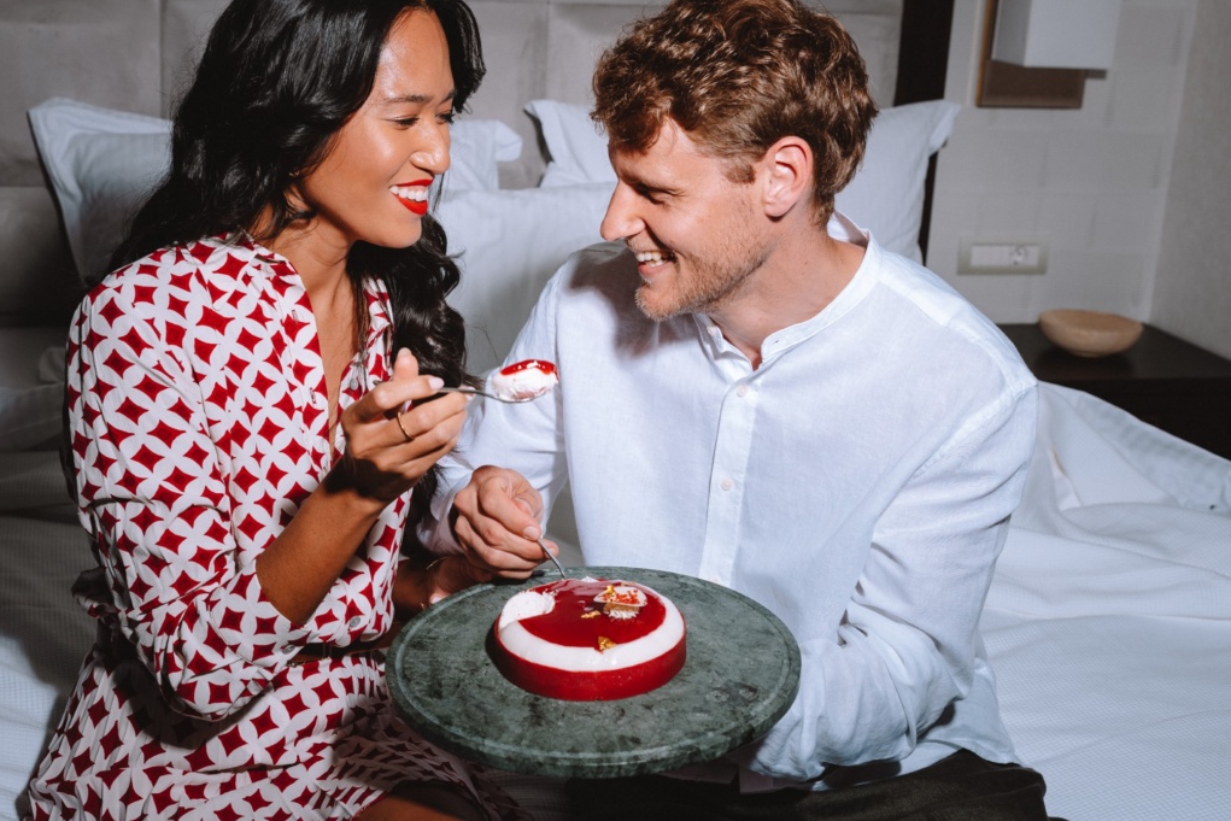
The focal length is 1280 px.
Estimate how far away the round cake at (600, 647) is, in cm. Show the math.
Opposite edges: (491, 639), (686, 639)
Physical size ≈ 15.6 cm
Apparent size = 686 - 491 = 195 px
Distance from the camera = focal length · physical size / apparent size = 1280 · 15.6 / 195 = 102.4 cm
